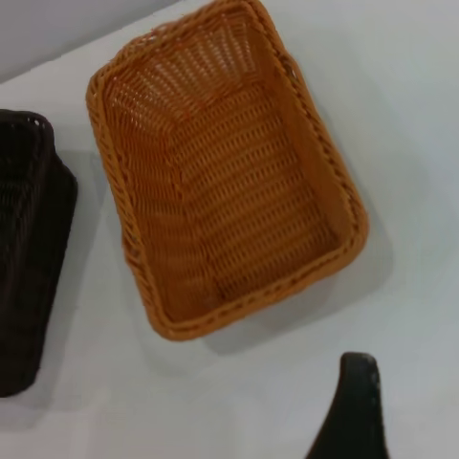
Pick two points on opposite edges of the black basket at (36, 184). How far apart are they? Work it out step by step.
Actual span ≈ 25.5 cm
Opposite edges: (38, 115), (38, 369)
Span in pixels = 369 − 115 = 254 px
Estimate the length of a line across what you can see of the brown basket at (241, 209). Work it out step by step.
Actual span ≈ 19.9 cm
Opposite edges: (118, 210), (318, 117)
Span in pixels = √((318 − 118)² + (210 − 117)²) = 221 px
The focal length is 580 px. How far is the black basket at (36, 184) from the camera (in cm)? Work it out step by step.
Depth = focal length × actual span / span in pixels = 580 × 25.5 / 254 = 58.2 cm
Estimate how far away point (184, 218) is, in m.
0.591
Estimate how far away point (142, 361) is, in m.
0.561
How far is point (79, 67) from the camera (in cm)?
72.3
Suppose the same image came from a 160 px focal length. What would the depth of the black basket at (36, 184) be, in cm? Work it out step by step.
Depth = focal length × actual span / span in pixels = 160 × 25.5 / 254 = 16.1 cm
